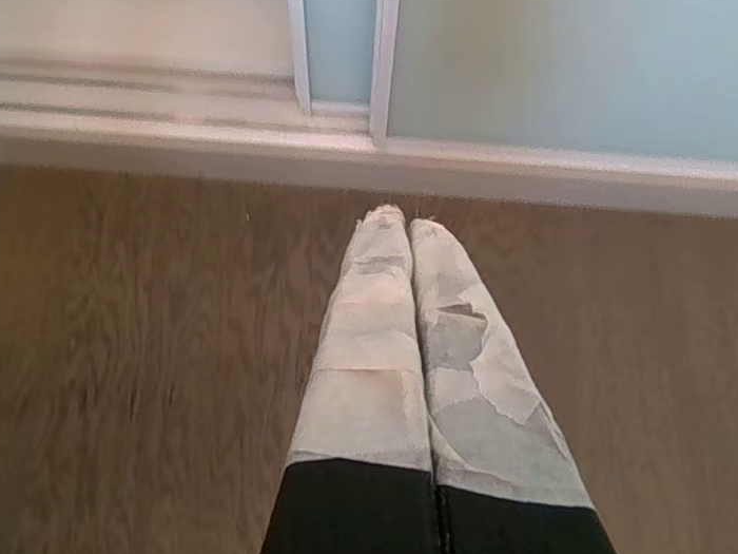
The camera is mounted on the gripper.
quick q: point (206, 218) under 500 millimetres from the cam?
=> Nope.
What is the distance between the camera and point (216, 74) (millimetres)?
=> About 799 millimetres from the camera.
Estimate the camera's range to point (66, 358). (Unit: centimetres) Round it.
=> The depth is 73 centimetres.
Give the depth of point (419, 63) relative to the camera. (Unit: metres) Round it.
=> It's roughly 0.64 metres from the lens.
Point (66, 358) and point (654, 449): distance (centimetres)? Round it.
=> 64 centimetres
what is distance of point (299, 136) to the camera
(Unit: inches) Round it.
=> Around 30 inches.
